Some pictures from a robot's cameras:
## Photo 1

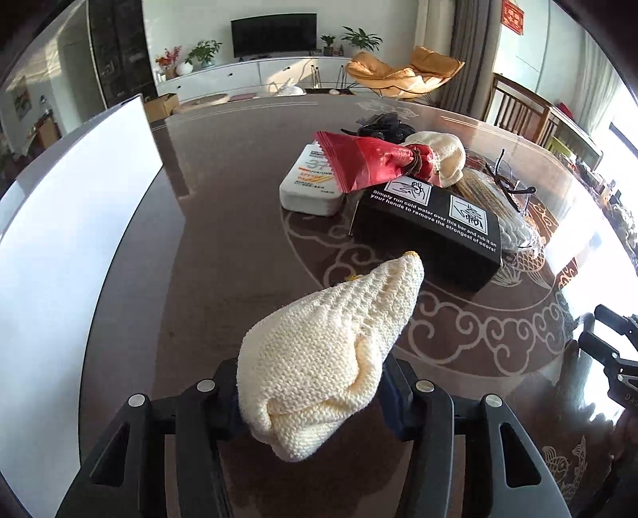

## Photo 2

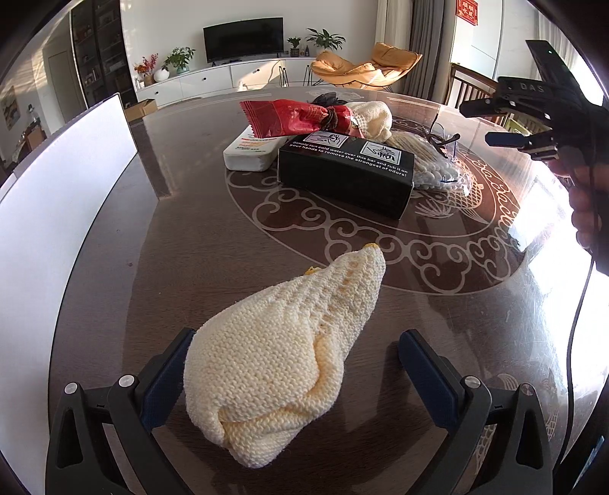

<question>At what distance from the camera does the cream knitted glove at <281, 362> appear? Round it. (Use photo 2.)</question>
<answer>0.06 m</answer>
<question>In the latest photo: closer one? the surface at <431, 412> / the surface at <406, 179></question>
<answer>The surface at <431, 412></answer>
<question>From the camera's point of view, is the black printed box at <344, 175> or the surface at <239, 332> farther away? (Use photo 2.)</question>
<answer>The black printed box at <344, 175></answer>
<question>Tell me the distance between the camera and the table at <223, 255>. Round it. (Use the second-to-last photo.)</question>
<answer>0.17 m</answer>
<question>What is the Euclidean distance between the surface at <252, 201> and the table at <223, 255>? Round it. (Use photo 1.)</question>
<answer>0.06 m</answer>
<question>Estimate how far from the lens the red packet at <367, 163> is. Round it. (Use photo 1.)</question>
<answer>0.13 m</answer>
